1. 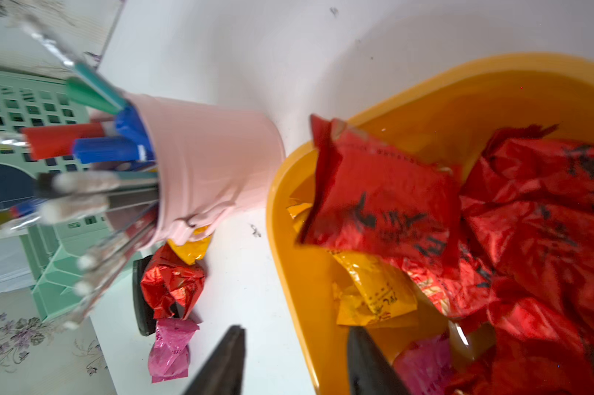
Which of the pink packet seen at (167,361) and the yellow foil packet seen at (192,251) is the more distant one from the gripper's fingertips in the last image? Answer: pink packet
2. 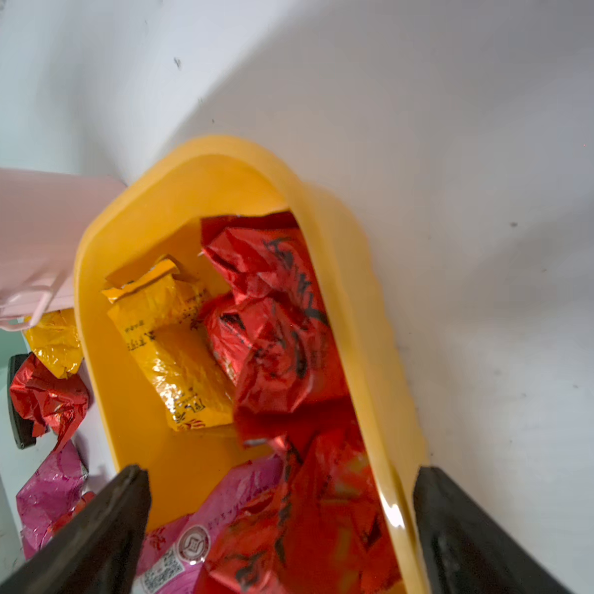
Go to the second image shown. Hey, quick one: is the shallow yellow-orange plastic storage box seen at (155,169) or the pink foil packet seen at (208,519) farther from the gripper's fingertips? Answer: shallow yellow-orange plastic storage box
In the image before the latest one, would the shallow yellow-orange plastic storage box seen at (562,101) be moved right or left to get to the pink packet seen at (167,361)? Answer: left
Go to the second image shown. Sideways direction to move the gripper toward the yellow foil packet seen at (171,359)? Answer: left
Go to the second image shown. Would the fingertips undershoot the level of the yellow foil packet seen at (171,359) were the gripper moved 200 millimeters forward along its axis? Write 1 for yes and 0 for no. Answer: 0
